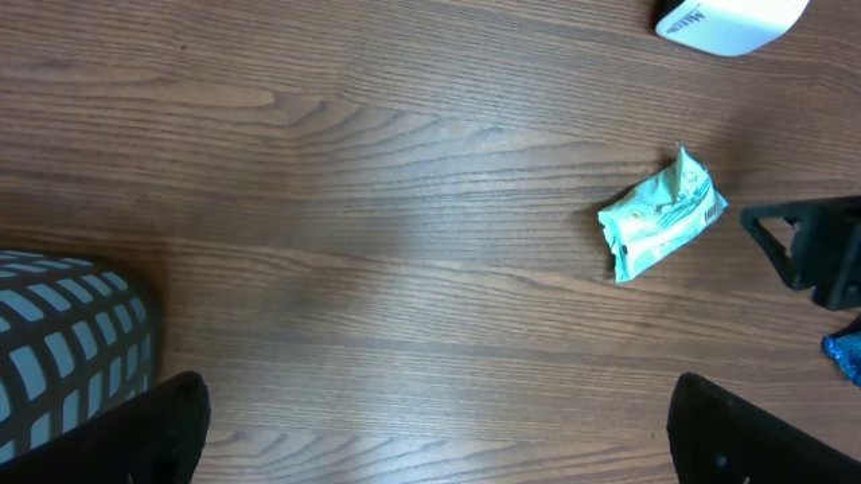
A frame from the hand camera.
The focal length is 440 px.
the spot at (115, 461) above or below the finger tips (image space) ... Below.
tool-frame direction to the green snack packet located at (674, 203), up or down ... Down.
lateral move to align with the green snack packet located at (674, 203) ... Right 21 cm.
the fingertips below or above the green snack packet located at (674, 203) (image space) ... Below.
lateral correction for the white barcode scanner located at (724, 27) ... Right 23 cm.
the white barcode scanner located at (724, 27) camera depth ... 34 cm.
